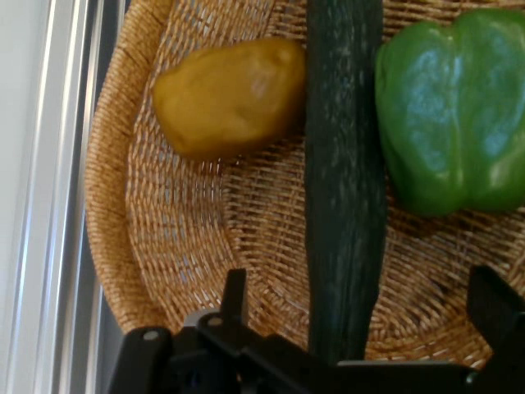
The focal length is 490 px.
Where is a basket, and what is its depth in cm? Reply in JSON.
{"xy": [174, 222], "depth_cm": 29.3}
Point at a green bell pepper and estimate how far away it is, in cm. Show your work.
Position in the image: (451, 81)
Edges: (450, 26), (450, 212)
Apparent size = 212 − 26 = 186 px
True size ≈ 7.5 cm
Distance from the camera = focal length × true size ÷ apparent size = 490 × 7.5 ÷ 186 = 19.8 cm
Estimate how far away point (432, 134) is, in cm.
19.8
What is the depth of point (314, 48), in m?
0.237
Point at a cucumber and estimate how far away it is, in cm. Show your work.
Position in the image: (345, 167)
Edges: (305, 182), (385, 180)
Apparent size = √((385 − 305)² + (182 − 180)²) = 80 px
True size ≈ 3.4 cm
Distance from the camera = focal length × true size ÷ apparent size = 490 × 3.4 ÷ 80 = 20.8 cm
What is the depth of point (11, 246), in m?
0.432
